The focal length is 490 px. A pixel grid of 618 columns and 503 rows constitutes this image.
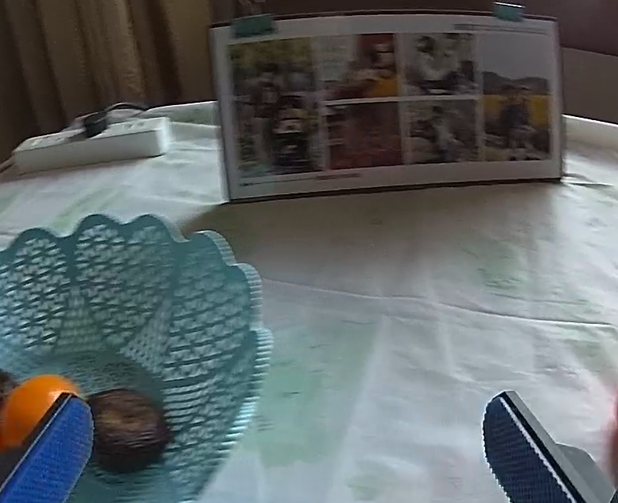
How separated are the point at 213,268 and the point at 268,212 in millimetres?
145

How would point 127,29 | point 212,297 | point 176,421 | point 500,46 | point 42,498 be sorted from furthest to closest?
point 127,29, point 500,46, point 212,297, point 176,421, point 42,498

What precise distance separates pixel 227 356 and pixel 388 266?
0.440ft

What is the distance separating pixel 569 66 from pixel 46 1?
86.7 centimetres

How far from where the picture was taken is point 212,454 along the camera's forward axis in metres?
0.149

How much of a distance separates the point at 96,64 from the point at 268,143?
53.8 centimetres

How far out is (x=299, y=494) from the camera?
0.181 metres

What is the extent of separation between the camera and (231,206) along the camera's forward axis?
0.383 metres

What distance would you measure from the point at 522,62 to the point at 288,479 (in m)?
0.359

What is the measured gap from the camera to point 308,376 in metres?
0.235

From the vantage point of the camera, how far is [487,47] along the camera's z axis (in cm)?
35.6

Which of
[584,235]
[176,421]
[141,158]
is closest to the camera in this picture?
[176,421]

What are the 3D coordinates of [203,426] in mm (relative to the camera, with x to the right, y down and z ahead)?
(-44, 73, 192)

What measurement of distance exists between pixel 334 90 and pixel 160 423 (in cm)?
27.5

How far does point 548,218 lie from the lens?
0.340 meters

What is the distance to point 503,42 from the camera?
355 millimetres

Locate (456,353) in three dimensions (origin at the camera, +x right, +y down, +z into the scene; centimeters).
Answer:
(7.6, 5.2, 24.0)

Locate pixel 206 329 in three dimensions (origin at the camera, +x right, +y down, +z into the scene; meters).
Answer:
(-0.049, 0.037, 0.229)

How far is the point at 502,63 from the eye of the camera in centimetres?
36.0

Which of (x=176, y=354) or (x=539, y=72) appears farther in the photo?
(x=539, y=72)

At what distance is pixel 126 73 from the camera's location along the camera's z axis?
71.5cm

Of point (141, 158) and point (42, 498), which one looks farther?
point (141, 158)

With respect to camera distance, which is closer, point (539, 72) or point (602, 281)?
point (602, 281)
